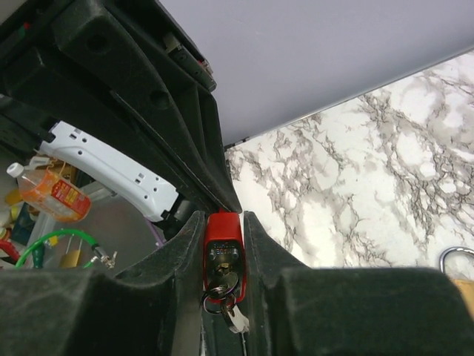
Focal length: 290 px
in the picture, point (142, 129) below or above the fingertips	above
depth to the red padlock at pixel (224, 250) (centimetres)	13.2
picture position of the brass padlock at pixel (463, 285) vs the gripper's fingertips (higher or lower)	lower
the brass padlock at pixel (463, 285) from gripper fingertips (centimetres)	12.1
